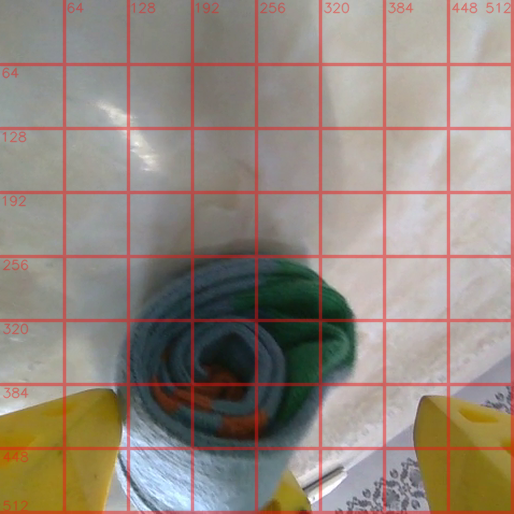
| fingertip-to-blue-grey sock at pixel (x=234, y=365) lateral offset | 9 mm left |
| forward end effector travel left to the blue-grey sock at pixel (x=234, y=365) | 19 mm |
